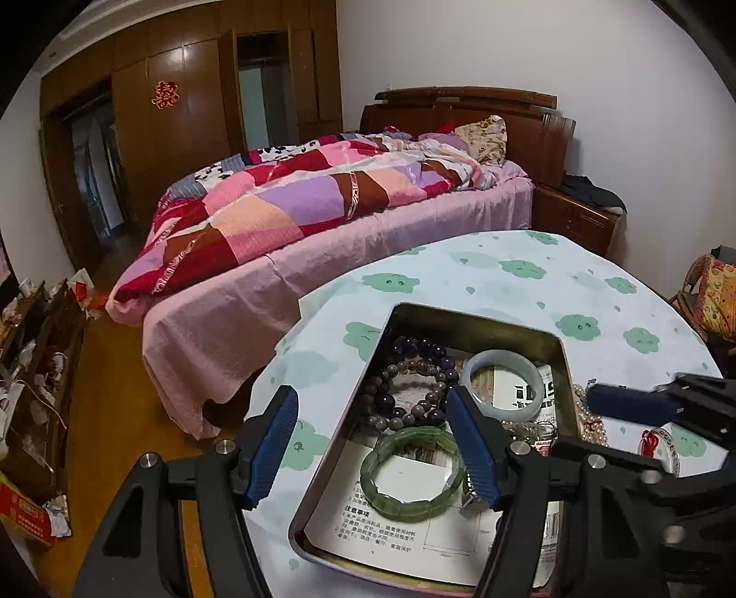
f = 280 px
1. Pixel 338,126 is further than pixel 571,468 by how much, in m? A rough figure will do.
2.86 meters.
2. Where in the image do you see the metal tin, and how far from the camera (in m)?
479,329, 0.23 meters
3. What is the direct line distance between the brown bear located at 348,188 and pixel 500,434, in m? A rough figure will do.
Brown bear not visible.
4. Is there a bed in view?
Yes.
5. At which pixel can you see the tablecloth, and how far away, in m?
506,276, 0.34 meters
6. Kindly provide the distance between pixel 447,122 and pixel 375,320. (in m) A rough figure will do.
2.07 meters.
